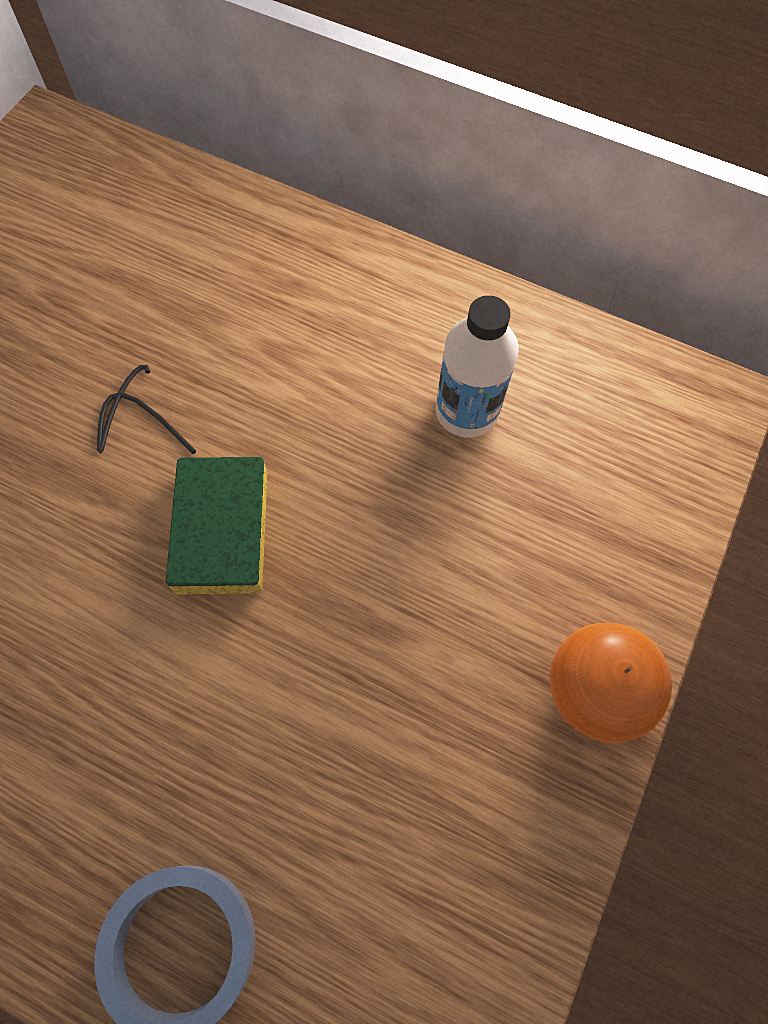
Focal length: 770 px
In this image, the depth of the bottle is roughly 0.575 m.
To grasp the sponge, the gripper must open about 0.073 m.
Taking its longest dimension, the sponge measures about 0.111 m.
A gripper closing on the bottle needs an opening of about 0.053 m.
